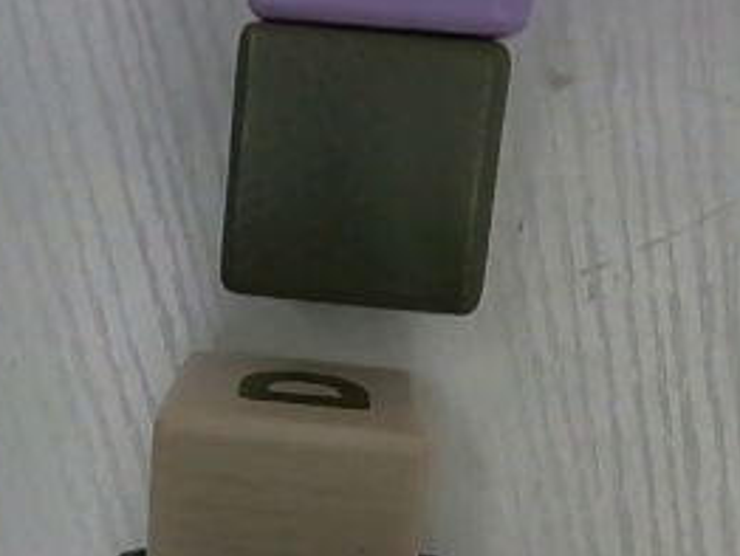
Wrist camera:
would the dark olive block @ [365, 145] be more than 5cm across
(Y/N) N
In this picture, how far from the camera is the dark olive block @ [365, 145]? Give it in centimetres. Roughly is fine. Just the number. 12
